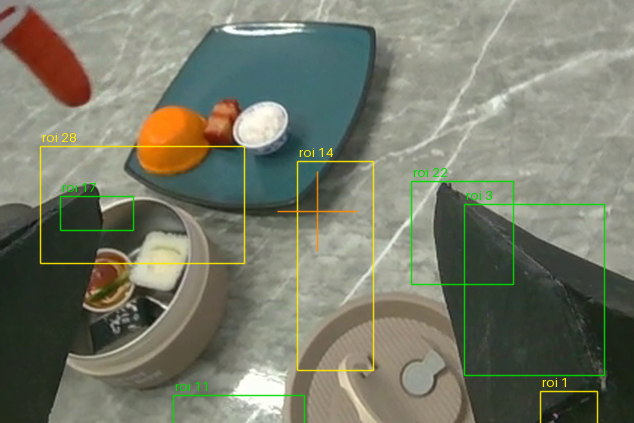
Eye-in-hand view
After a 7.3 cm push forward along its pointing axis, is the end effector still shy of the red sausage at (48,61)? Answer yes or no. Yes.
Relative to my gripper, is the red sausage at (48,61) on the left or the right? left
